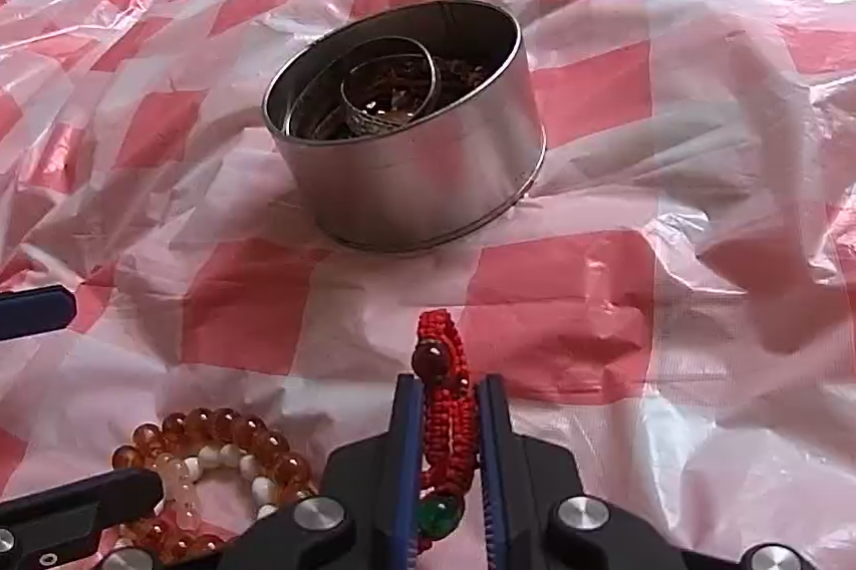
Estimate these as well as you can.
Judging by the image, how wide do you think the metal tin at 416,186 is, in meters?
I'd estimate 0.088m.

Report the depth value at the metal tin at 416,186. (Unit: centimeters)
Looks like 19.8cm.

